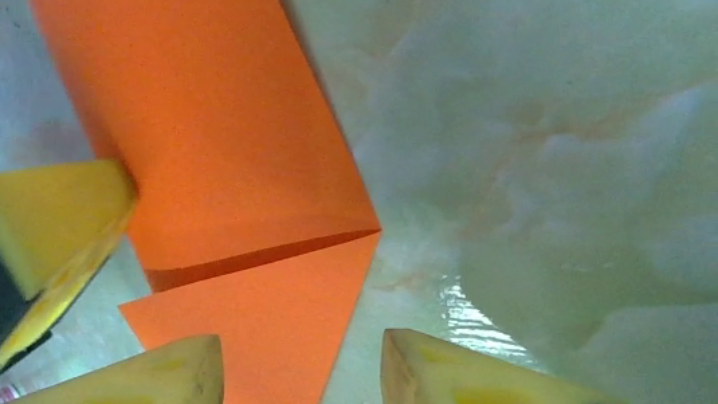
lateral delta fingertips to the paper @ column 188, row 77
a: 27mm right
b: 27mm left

b

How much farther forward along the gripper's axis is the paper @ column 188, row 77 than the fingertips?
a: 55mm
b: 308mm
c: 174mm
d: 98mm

a

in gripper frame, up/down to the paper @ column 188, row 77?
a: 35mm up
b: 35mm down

a

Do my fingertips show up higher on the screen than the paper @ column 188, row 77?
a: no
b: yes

a

